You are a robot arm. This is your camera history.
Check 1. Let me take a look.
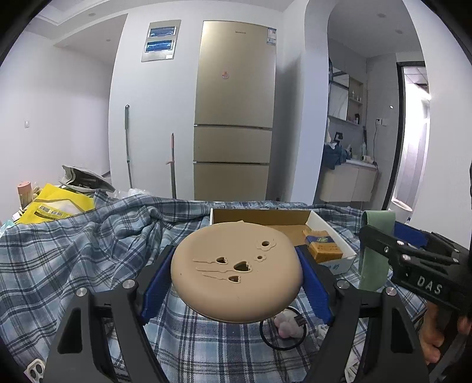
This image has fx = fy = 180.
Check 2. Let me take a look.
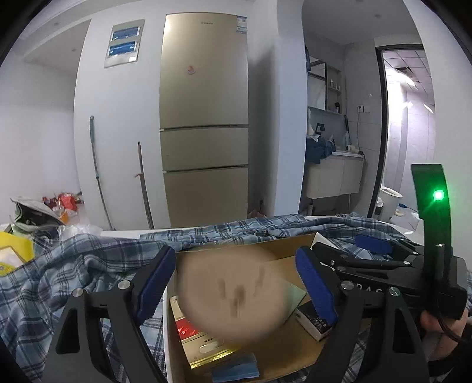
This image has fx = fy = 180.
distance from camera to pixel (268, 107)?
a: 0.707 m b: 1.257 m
b: 1.257 m

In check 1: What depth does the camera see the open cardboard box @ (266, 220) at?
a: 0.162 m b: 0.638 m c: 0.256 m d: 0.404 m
d: 0.404 m

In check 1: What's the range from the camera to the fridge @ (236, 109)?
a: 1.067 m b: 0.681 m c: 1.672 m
a: 1.067 m

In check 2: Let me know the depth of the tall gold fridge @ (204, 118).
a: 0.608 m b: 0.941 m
b: 0.941 m

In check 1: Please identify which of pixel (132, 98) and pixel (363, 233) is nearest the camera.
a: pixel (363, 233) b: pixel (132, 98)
a: pixel (363, 233)

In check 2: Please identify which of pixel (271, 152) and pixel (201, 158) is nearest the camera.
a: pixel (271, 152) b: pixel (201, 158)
b: pixel (201, 158)

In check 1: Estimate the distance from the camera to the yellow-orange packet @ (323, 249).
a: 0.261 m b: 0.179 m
a: 0.261 m

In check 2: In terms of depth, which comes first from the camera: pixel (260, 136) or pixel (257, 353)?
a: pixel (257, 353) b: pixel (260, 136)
a: pixel (257, 353)

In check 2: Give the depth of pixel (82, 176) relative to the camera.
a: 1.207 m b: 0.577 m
a: 1.207 m

